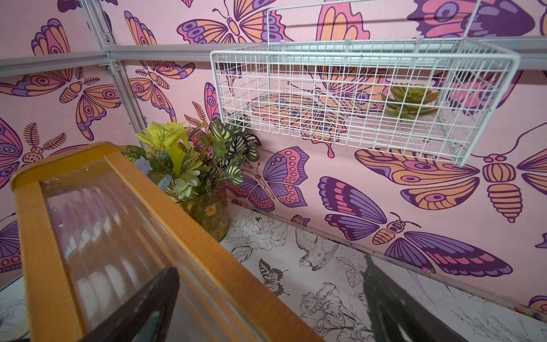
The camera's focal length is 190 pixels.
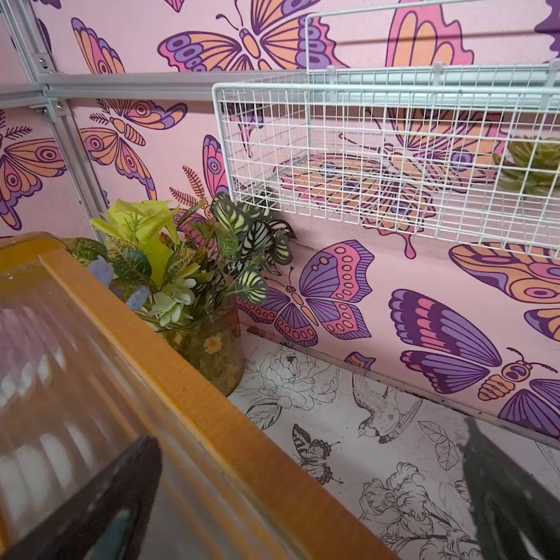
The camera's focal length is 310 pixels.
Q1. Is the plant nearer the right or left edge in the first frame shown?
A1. right

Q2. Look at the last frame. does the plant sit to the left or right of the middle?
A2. right

